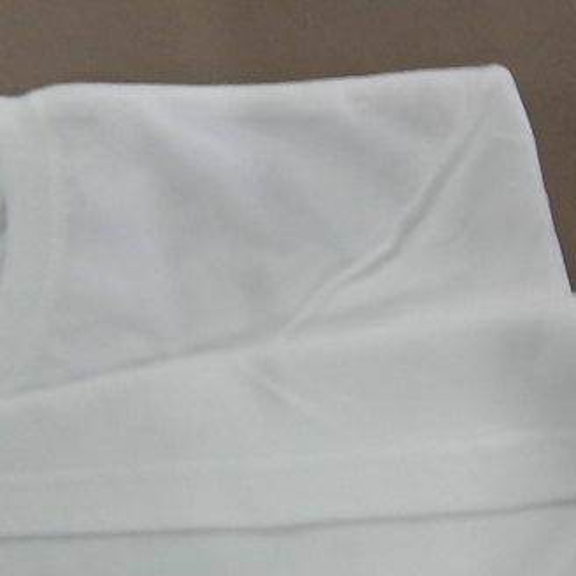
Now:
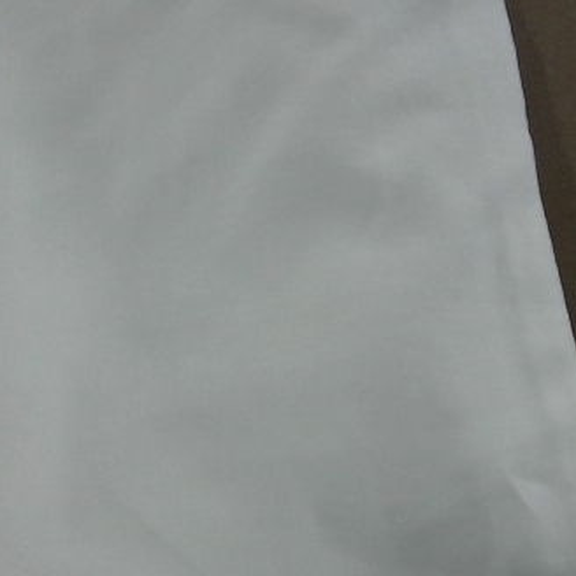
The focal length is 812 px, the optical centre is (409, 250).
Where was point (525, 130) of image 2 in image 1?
out of view
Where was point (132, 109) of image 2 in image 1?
out of view
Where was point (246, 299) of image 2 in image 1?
out of view
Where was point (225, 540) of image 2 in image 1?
out of view
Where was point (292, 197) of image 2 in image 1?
out of view
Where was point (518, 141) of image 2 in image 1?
out of view
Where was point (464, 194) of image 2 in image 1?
out of view
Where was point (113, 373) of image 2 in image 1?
out of view
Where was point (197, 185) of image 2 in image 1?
out of view
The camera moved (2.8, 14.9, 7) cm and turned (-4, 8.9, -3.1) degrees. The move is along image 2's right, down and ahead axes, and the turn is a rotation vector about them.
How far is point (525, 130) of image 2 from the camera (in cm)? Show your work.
In image 1: out of view, so can't triangulate
Depth by eye ≈ 17.0 cm
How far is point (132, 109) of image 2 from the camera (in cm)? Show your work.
In image 1: out of view, so can't triangulate
Depth by eye ≈ 18.2 cm
